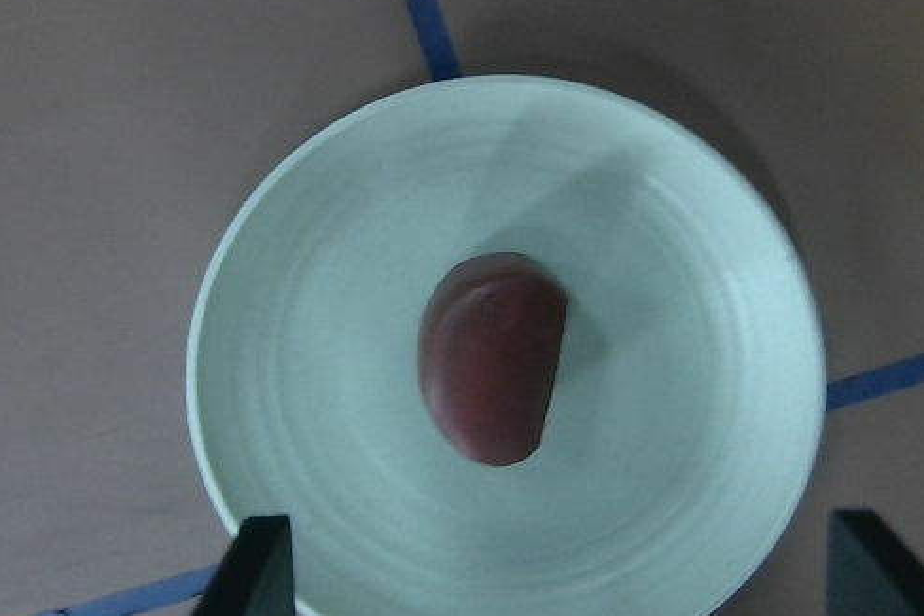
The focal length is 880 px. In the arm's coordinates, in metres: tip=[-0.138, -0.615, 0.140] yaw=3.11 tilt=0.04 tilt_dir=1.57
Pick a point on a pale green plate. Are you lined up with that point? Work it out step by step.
Pale green plate: at (576, 556)
Going straight down, the gripper lands at: (527, 359)
Offset right in the image: about 0.019 m
Offset up in the image: about -0.082 m
Image right, in the arm's axes = (cos(yaw), sin(yaw)) = (cos(3.11), sin(3.11)) = (-1.000, 0.032)
Image up, in the arm's axes = (-sin(yaw), cos(yaw)) = (-0.032, -1.000)
Move = offset right * image right + offset up * image up = 0.019 * (-1.000, 0.032) + (-0.082) * (-0.032, -1.000) = (-0.016, 0.083) m
Goal = tip + move = (-0.138, -0.615) + (-0.016, 0.083) = (-0.154, -0.532) m
Length of the move = sqrt((-0.016)^2 + 0.083^2) = 0.085 m
Lined up (within 0.02 m)? 0.085 >= 0.02, so no
